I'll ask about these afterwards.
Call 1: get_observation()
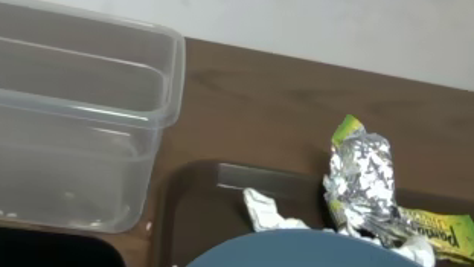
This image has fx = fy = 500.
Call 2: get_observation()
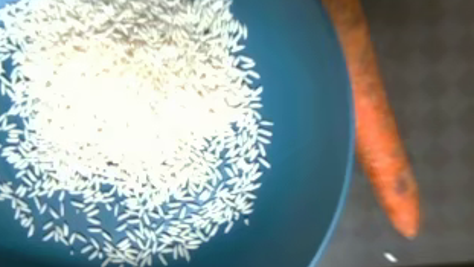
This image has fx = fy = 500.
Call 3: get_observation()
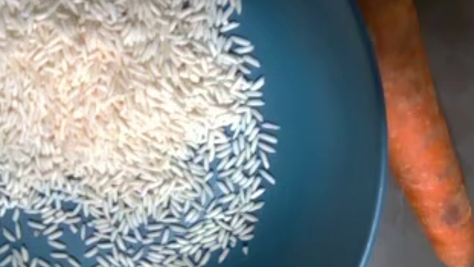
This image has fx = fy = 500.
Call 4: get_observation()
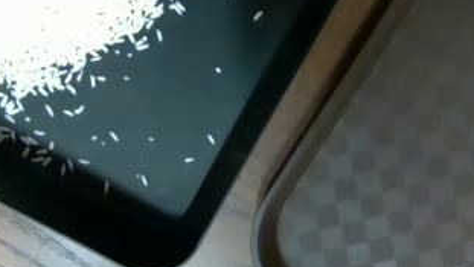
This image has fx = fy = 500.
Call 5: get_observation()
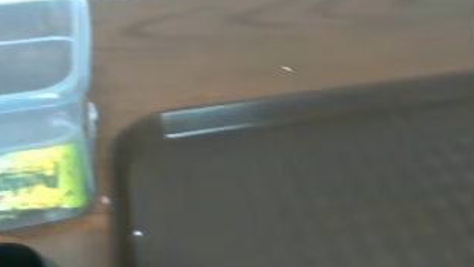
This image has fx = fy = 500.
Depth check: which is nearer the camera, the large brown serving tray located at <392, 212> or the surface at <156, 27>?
The large brown serving tray located at <392, 212>.
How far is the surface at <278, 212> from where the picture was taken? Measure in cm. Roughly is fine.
31 cm.
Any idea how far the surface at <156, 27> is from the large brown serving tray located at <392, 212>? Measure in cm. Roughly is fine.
32 cm.
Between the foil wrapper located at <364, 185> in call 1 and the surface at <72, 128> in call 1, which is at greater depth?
The foil wrapper located at <364, 185> in call 1.
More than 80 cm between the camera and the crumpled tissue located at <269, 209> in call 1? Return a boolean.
False
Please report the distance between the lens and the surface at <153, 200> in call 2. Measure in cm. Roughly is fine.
24 cm.
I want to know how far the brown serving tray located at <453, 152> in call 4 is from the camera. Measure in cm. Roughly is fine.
26 cm.
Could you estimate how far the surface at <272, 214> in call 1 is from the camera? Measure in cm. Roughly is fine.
35 cm.
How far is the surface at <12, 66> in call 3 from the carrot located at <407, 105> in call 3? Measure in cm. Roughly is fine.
13 cm.
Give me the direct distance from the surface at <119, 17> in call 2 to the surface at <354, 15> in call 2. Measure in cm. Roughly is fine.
10 cm.
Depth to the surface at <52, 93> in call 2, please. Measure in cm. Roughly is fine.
23 cm.
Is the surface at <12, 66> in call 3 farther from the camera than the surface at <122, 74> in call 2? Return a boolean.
False
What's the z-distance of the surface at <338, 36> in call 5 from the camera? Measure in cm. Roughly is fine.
50 cm.
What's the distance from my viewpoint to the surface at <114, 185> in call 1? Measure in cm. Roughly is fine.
30 cm.
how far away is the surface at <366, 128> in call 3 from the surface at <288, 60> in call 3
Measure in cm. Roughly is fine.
4 cm.
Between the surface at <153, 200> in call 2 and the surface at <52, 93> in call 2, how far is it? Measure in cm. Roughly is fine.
7 cm.
